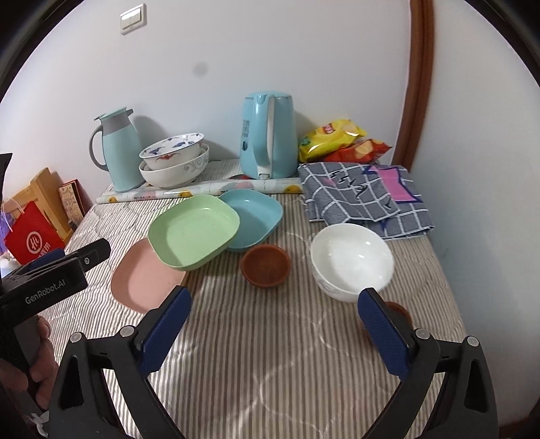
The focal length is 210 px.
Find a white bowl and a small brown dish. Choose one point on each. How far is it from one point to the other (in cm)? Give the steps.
White bowl: at (351, 260), depth ~ 30.5 cm
Small brown dish: at (266, 263), depth ~ 31.7 cm
Offset in the image plane ~ 13.2 cm
Depth offset = 31.7 - 30.5 = 1.2 cm
Distance = sqrt(offset in the image plane**2 + depth offset**2) = sqrt(13.2**2 + 1.2**2) = 13.3 cm
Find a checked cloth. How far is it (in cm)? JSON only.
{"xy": [365, 196], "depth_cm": 39.0}
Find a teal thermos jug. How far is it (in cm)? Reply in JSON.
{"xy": [117, 152], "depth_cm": 41.6}
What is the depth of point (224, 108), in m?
0.49
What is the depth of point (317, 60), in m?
0.40
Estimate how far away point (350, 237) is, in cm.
31.0
